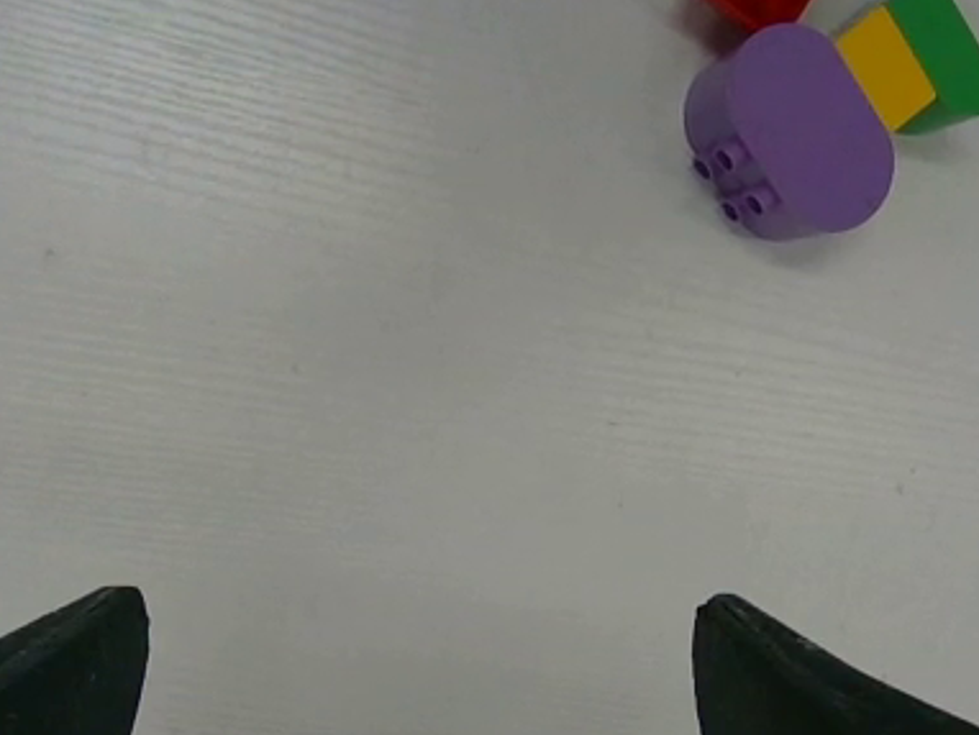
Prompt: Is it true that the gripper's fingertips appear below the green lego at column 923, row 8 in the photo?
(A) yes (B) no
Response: A

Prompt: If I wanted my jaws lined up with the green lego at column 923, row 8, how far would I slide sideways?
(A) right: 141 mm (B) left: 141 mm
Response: A

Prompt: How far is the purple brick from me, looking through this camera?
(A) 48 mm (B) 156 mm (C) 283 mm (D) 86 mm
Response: C

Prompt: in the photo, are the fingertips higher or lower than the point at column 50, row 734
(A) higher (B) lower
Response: A

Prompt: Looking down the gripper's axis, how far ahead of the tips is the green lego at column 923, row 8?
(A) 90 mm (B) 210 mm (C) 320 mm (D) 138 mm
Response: B

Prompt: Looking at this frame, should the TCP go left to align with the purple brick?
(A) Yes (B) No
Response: B

